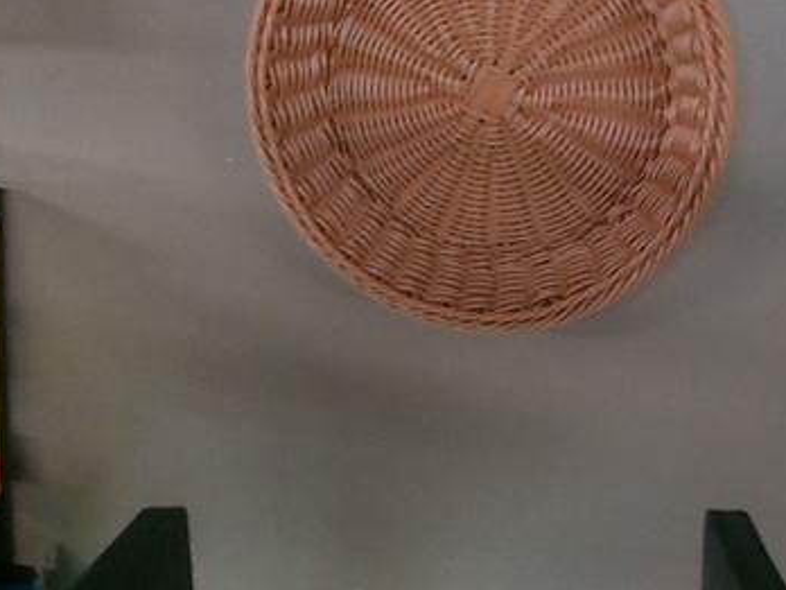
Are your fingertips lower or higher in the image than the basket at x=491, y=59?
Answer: Lower.
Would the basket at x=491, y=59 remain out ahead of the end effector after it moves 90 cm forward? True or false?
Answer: False.
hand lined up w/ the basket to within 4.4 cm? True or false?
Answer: False.
